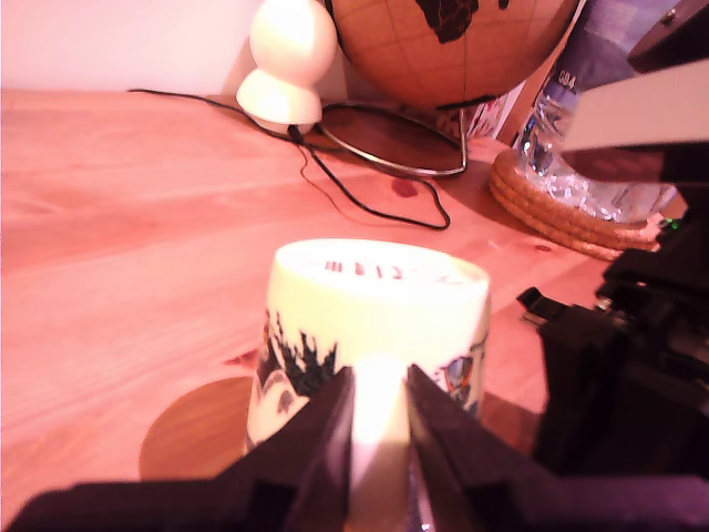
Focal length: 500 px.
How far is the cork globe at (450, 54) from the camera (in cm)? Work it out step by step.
True size ≈ 18.6 cm
Edge pixels: (345, 54), (548, 54)
Size in pixels = 548 - 345 = 203 px
Depth = focal length * true size / size in pixels = 500 * 18.6 / 203 = 45.8 cm
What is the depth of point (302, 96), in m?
0.467
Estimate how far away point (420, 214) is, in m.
0.424
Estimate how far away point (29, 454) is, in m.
0.167
